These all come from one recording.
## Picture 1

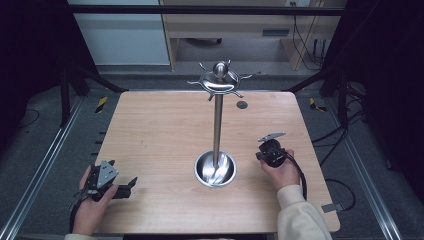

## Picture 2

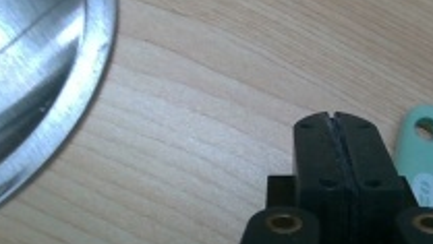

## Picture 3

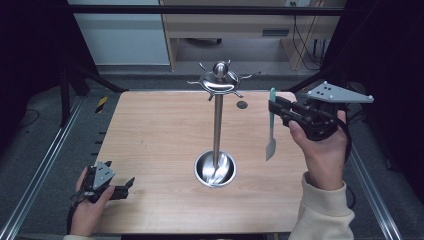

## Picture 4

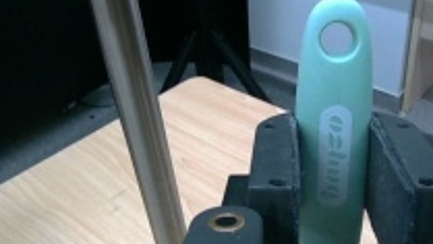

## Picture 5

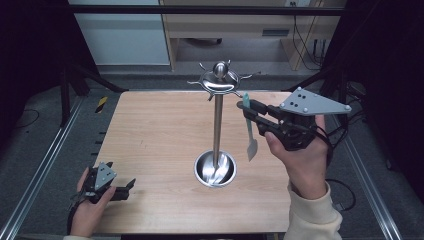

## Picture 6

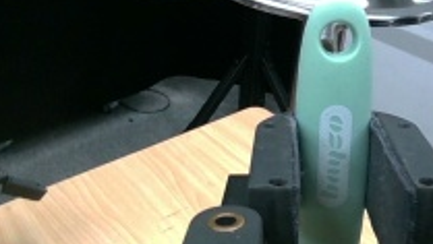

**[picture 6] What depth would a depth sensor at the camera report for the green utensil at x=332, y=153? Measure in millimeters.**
101 millimetres

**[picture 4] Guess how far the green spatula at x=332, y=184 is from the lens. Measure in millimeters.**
104 millimetres

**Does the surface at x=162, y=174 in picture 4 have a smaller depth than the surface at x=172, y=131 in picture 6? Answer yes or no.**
yes

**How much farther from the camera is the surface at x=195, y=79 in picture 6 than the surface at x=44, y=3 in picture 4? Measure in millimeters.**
531 millimetres

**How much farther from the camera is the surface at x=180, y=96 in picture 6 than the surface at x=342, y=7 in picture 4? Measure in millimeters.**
2030 millimetres

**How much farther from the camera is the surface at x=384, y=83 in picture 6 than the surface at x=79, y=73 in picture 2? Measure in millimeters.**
1524 millimetres

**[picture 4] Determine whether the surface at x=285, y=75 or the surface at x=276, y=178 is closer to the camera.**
the surface at x=276, y=178

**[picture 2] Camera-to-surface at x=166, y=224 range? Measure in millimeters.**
137 millimetres

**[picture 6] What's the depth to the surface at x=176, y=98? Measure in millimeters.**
2097 millimetres

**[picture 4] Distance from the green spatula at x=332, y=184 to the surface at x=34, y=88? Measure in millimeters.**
1841 millimetres

